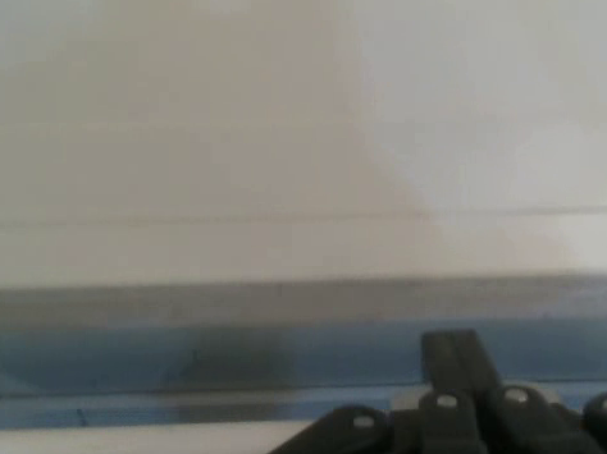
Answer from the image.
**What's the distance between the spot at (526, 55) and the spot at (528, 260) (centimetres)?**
roughly 5.9 cm

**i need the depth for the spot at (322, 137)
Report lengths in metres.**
roughly 0.212 m

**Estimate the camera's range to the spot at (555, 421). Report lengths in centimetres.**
roughly 12.4 cm

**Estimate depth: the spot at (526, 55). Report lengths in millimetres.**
roughly 219 mm

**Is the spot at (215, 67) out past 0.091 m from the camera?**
yes

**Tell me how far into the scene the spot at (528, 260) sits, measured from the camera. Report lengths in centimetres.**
roughly 20.3 cm

